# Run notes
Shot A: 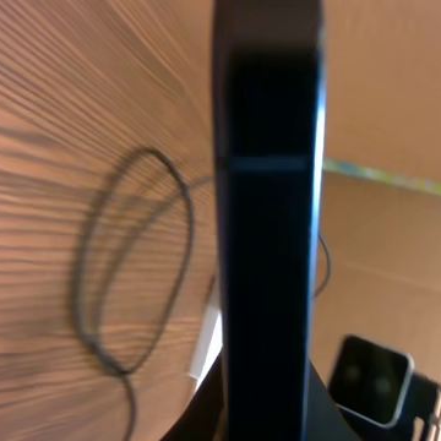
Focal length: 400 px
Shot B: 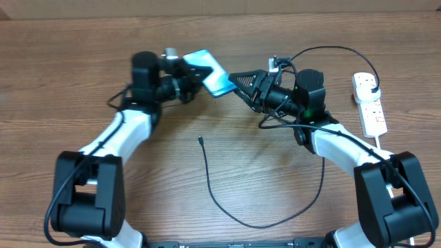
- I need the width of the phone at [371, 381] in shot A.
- Approximately 4.0 centimeters
